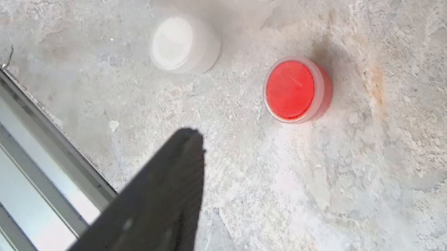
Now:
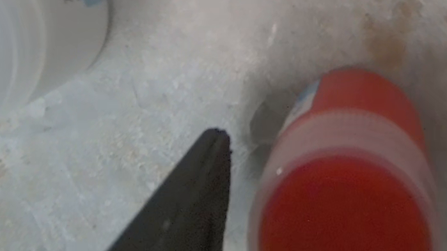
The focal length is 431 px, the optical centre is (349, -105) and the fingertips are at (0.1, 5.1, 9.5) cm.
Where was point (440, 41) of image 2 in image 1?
[339, 48]
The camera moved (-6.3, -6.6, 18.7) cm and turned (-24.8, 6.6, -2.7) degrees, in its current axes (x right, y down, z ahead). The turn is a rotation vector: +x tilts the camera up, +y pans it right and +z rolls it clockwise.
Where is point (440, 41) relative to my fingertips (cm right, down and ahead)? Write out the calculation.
Same point in image 1: (339, 48)
Lens distortion: small, but non-square pixels can throw off triangulation
Depth by eye ≈ 10.3 cm
Right of the camera ≈ 2.2 cm
Down from the camera ≈ 3.3 cm
Offset = (right, down, depth) - fingertips = (2.2, 3.3, 10.3) - (0.1, 5.1, 9.5) = (2.1, -1.8, 0.8) cm
If I closed now, would that point be between the fingertips? no
